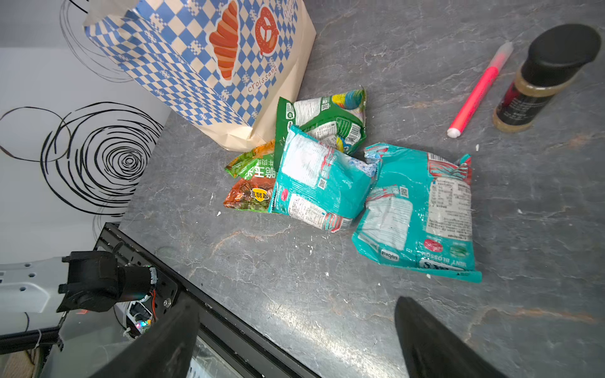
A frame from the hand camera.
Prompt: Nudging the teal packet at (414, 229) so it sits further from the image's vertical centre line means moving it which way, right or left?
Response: right

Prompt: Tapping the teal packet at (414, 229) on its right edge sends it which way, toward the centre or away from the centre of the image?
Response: toward the centre

